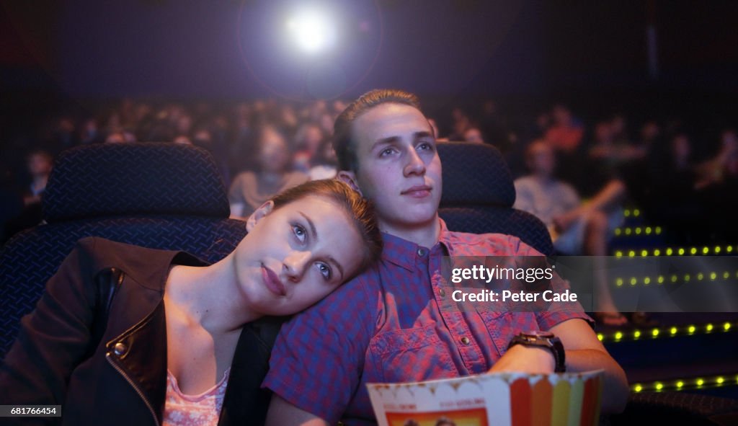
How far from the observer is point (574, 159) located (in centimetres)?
530

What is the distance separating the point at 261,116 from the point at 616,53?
10.8 feet

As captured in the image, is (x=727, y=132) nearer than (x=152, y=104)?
No

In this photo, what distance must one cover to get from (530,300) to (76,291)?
911mm

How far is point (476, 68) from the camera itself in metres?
5.09

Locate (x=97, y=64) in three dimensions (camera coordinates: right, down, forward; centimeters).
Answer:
(-197, -108, 430)

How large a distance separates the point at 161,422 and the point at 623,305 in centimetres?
294

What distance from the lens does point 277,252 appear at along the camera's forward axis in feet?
3.62

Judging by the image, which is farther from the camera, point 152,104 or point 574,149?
point 574,149

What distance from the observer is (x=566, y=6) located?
17.4 feet

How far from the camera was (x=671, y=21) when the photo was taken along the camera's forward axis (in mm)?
5301

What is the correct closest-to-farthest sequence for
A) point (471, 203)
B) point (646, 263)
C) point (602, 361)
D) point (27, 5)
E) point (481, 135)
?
point (602, 361)
point (471, 203)
point (646, 263)
point (27, 5)
point (481, 135)

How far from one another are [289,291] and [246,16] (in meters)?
3.93

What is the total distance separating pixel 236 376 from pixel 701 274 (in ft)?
8.72

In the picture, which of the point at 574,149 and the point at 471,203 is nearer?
the point at 471,203

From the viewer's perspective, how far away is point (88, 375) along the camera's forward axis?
101cm

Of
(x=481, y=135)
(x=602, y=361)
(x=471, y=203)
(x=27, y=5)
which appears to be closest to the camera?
(x=602, y=361)

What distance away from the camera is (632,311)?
3.34 m

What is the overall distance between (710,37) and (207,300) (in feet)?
18.6

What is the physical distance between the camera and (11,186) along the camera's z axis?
157 inches

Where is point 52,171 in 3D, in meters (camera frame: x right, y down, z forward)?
(-0.71, -0.09, 1.32)

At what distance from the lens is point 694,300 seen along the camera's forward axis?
9.61ft

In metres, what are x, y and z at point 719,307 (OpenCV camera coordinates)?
(1.79, 0.48, 3.03)
